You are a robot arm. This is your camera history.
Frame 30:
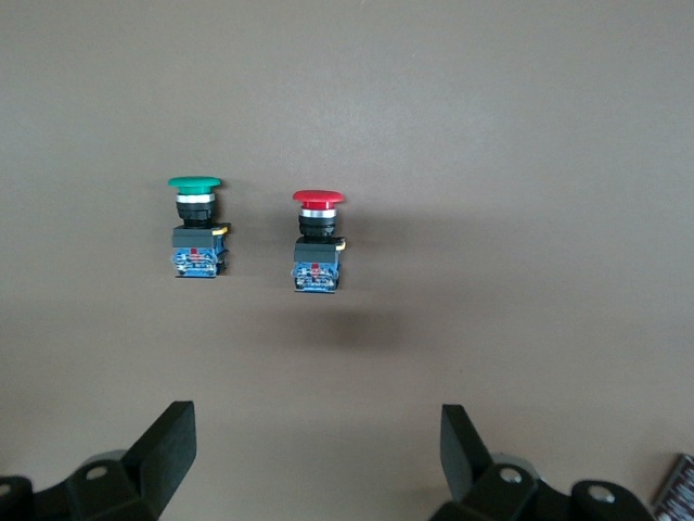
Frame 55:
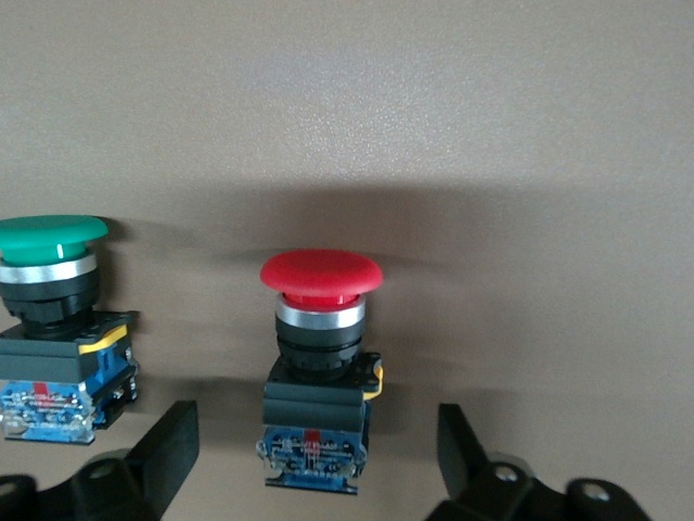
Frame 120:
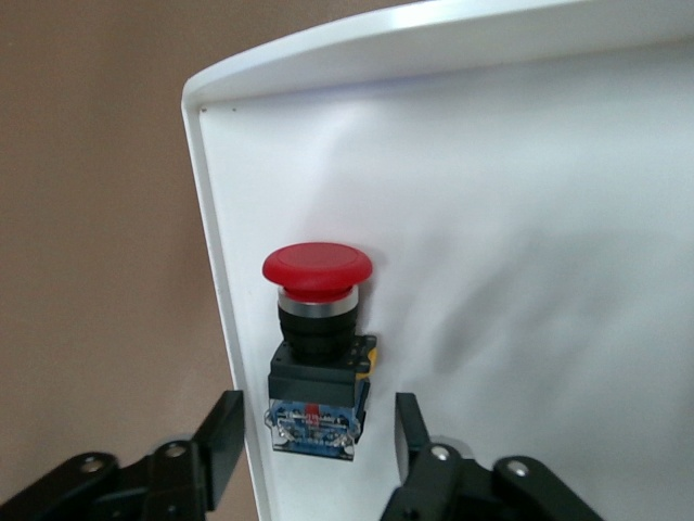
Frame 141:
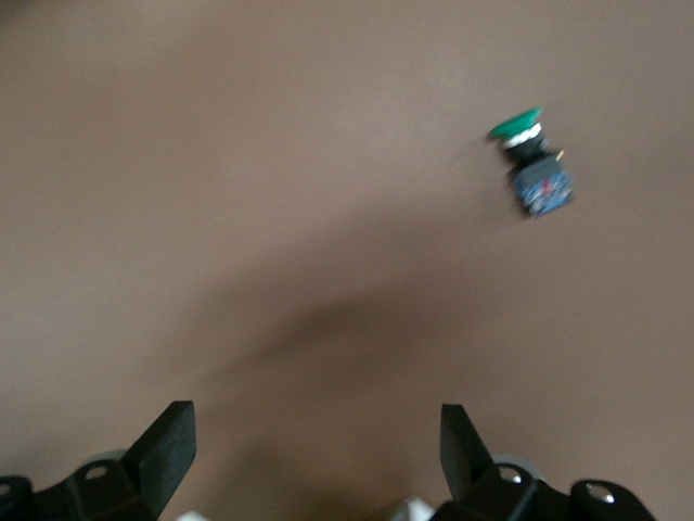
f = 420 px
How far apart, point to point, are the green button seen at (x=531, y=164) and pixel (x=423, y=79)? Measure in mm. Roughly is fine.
113 mm

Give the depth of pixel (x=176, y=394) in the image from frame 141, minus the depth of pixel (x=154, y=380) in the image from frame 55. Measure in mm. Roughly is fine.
254 mm

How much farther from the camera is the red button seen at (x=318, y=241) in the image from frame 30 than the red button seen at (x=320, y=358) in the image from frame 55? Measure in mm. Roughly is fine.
193 mm

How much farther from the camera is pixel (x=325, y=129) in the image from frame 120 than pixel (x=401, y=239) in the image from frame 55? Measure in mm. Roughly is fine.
39 mm

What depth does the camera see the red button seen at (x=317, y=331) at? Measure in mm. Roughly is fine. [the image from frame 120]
181 mm

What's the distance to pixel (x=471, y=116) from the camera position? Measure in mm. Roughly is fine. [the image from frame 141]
350 mm

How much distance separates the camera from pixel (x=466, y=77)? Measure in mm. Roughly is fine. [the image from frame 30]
318 mm

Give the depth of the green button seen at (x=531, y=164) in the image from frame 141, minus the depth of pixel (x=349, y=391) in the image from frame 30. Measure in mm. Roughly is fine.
-50 mm

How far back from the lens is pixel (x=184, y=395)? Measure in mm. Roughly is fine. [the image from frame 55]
172 mm

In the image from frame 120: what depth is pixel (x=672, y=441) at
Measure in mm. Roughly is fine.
201 mm

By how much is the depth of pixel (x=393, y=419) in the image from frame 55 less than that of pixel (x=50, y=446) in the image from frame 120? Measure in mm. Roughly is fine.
190 mm

